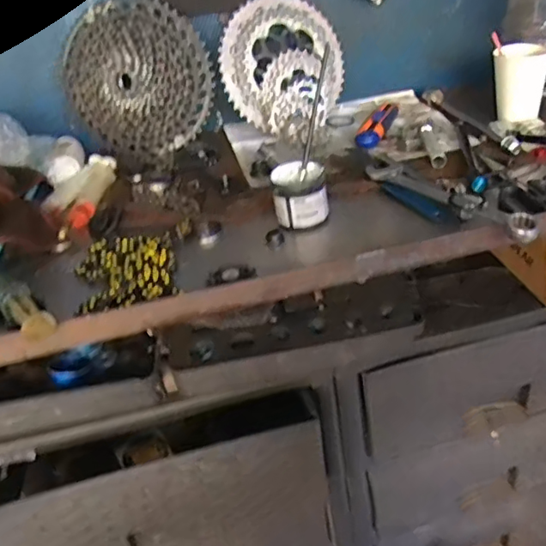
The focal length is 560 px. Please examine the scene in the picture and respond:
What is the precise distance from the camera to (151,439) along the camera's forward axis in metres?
0.667

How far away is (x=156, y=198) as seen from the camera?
2.066ft

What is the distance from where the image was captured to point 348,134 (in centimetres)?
73.6

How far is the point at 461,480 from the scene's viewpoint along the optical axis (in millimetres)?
715

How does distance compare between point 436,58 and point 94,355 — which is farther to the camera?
point 436,58

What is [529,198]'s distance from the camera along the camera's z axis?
52.9 centimetres

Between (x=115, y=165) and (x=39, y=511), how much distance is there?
395 mm

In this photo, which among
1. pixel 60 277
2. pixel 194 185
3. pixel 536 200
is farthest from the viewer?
pixel 194 185

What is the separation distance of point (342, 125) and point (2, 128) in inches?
16.81

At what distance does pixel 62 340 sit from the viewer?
44.6 cm

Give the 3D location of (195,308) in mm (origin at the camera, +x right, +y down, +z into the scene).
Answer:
(-62, 28, 462)

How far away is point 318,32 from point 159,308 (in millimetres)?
469

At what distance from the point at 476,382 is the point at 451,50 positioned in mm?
466

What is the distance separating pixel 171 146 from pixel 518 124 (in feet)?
1.489

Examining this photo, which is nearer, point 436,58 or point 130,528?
point 130,528

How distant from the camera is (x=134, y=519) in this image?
0.547 meters

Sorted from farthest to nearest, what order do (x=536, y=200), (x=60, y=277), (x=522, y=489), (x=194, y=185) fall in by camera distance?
1. (x=522, y=489)
2. (x=194, y=185)
3. (x=60, y=277)
4. (x=536, y=200)

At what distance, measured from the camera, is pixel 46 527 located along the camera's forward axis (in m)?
0.528

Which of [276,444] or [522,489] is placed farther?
[522,489]

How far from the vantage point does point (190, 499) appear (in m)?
0.553

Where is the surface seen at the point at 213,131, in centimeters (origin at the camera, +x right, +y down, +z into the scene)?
(-8.3, -20.2, 79.5)

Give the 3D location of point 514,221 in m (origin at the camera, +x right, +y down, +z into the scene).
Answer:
(0.208, -0.044, 0.463)

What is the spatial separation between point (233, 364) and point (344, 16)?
0.508 m
